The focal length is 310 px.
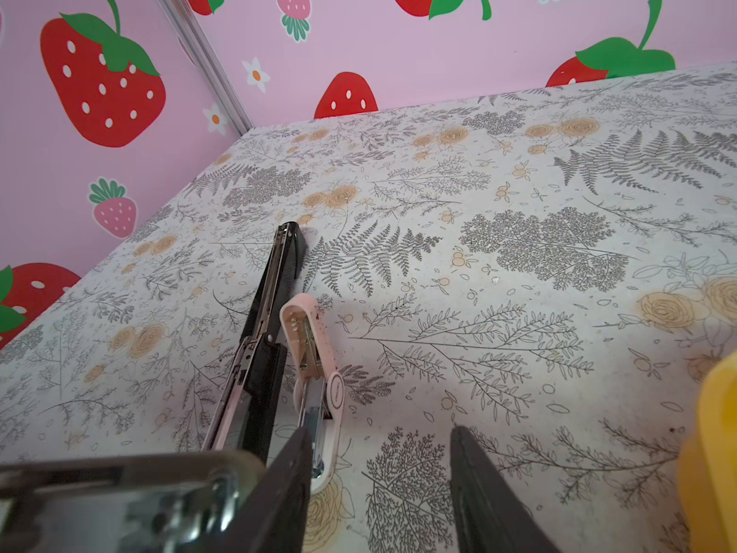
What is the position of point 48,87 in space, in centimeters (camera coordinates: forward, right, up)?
(47.8, -48.0, 26.7)

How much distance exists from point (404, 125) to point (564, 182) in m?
0.27

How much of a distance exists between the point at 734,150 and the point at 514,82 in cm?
29.4

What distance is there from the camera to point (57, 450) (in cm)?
28.3

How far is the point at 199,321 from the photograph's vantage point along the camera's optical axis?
1.097ft

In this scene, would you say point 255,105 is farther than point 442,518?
Yes

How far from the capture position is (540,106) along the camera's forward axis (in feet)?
1.30

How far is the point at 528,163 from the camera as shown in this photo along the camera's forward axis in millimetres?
330

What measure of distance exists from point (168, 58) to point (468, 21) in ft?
1.86

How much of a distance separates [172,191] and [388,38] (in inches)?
19.79

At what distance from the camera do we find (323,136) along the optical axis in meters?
0.55

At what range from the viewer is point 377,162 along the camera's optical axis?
1.419 ft

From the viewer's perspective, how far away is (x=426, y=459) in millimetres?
186

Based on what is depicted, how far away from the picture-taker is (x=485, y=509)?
0.06 metres

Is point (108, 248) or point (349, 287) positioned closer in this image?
point (349, 287)

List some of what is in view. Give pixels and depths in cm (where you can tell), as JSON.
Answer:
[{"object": "black stapler", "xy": [274, 307]}, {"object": "pink-and-white stapler", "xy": [311, 354], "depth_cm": 21.2}]

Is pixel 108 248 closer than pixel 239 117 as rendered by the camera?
Yes

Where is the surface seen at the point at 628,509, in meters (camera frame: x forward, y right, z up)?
(0.145, 0.124, -0.104)
